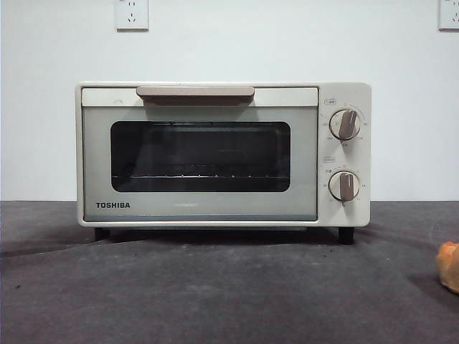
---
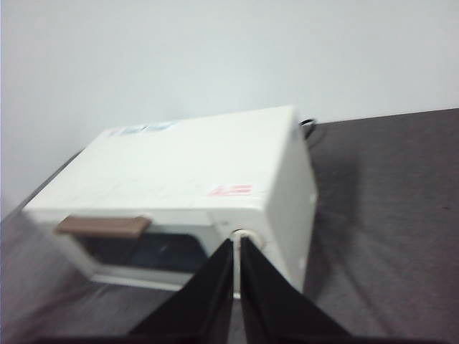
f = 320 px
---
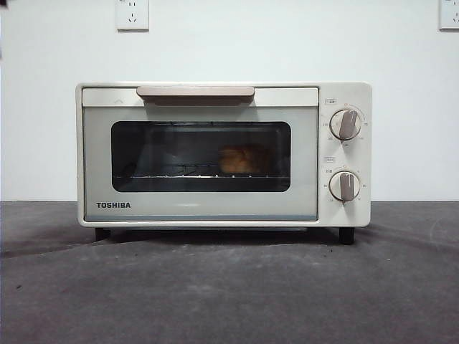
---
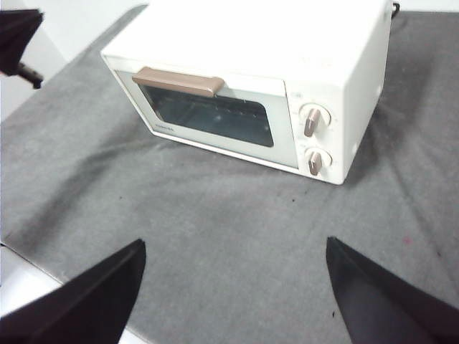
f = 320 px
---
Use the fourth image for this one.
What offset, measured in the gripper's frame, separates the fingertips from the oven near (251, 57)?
18 mm to the right, then 59 mm up, then 296 mm forward
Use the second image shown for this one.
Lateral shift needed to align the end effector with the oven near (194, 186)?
47 mm to the left
